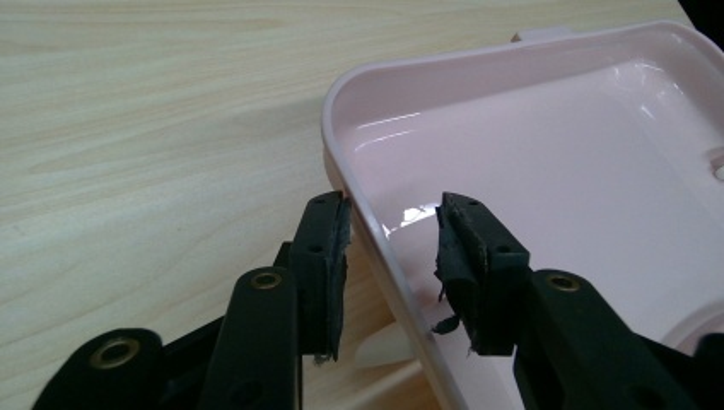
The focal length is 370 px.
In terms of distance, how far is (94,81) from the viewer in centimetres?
18.5

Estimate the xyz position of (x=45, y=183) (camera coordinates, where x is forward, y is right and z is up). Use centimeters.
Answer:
(16.5, -14.2, 1.0)

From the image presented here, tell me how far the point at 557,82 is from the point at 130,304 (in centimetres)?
22.8

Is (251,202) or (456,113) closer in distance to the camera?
(456,113)

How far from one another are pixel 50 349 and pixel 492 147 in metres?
0.205

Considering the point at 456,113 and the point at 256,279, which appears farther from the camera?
the point at 456,113

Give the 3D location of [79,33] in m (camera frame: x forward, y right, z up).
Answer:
(0.190, -0.146, 0.089)

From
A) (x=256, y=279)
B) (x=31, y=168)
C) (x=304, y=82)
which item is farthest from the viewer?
(x=304, y=82)

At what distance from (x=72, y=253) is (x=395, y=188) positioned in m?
0.143

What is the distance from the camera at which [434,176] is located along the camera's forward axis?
0.158 meters

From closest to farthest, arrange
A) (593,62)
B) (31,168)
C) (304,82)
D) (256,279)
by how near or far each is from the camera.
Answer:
(256,279)
(31,168)
(593,62)
(304,82)

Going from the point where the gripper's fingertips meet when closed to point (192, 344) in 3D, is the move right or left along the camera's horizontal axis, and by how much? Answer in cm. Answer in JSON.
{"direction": "left", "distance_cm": 3.8}

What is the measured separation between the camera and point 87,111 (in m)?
0.180

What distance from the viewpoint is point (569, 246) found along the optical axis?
0.160 m

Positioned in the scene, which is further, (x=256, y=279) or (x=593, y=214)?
(x=593, y=214)

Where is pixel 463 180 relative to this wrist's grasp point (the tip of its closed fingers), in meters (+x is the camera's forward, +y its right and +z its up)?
(0.048, 0.035, 0.018)

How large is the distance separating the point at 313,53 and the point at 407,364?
7.51 inches

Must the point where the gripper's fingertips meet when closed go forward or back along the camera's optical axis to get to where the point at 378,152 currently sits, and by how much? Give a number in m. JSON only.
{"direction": "forward", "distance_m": 0.041}

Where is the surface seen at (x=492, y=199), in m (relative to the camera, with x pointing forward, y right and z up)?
(0.161, 0.057, 0.003)

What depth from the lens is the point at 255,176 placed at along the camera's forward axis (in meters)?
0.197

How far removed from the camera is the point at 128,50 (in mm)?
195

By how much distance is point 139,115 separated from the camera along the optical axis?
187 mm

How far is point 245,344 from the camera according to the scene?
5.5 cm

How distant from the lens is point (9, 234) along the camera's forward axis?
155mm

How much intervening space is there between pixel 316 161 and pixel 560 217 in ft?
0.418

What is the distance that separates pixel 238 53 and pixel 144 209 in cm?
10.4

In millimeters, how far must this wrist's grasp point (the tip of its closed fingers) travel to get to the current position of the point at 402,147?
57
